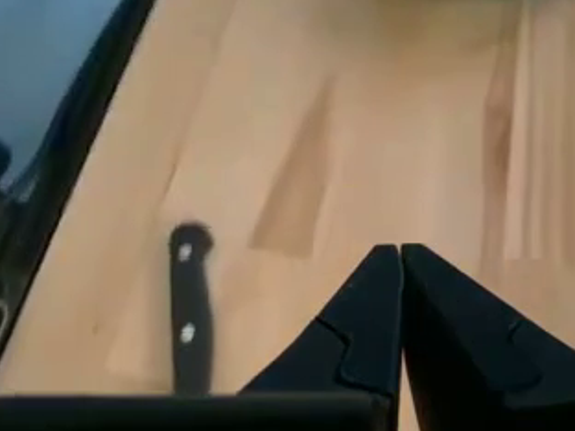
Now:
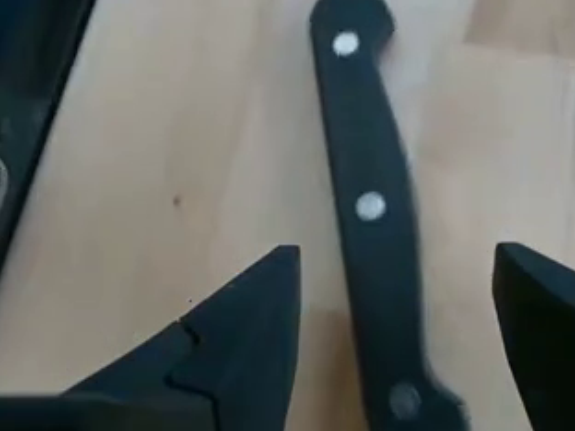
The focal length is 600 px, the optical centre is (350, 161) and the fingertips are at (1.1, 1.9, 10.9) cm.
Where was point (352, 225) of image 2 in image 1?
[178, 345]
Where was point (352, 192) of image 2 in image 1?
[180, 327]
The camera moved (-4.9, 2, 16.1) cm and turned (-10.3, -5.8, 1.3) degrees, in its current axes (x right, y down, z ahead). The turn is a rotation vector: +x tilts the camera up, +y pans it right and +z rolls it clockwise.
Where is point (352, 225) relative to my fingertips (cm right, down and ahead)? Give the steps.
In image 1: (178, 345)
Lens distortion: small
Corrected for the turn = (178, 345) rotated by (10.3, 5.8, -1.3) degrees = (250, 232)
Disparity in x = 250 - 352 = -102 px
Pixels from centre = 250 - 350 = -100 px
Depth = (focal length · move right - pixels from centre · move ahead) / disparity = (600 · (-4.9) - (-100) · 16.1) / (-102) = (-2940 - (-1610)) / (-102) = -1330 / (-102) = 13.0 cm
Right of the camera = (x - centre x) · depth / focal length = (352 - 350) · 13.0 / 600 = 0.0 cm
Down from the camera = (y - centre y) · depth / focal length = (225 - 161) · 13.0 / 600 = 1.4 cm
Offset = (right, down, depth) - fingertips = (0.0, 1.4, 13.0) - (1.1, 1.9, 10.9) = (-1.1, -0.5, 2.1) cm
Between the fingers? no
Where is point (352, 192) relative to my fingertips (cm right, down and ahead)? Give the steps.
In image 1: (180, 327)
Lens distortion: small
Corrected for the turn = (180, 327) rotated by (10.3, 5.8, -1.3) degrees = (251, 216)
Disparity in x = 251 - 352 = -101 px
Pixels from centre = 251 - 350 = -99 px
Depth = (focal length · move right - pixels from centre · move ahead) / disparity = (600 · (-4.9) - (-99) · 16.1) / (-101) = (-2940 - (-1593.9)) / (-101) = -1346.1 / (-101) = 13.3 cm
Right of the camera = (x - centre x) · depth / focal length = (352 - 350) · 13.3 / 600 = 0.0 cm
Down from the camera = (y - centre y) · depth / focal length = (192 - 161) · 13.3 / 600 = 0.7 cm
Offset = (right, down, depth) - fingertips = (0.0, 0.7, 13.3) - (1.1, 1.9, 10.9) = (-1.1, -1.2, 2.4) cm
Between the fingers? no
